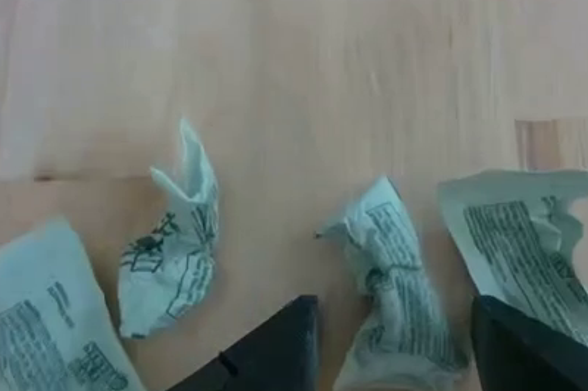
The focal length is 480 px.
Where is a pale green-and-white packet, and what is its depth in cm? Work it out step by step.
Position in the image: (407, 354)
Edges: (382, 178), (401, 388)
Apparent span = √((401 − 382)² + (388 − 178)²) = 211 px
Real span ≈ 4.7 cm
Distance from the camera = focal length × real span / apparent span = 480 × 4.7 / 211 = 10.7 cm
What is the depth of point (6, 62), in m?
0.12
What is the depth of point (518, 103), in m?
0.12
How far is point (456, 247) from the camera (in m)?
0.11
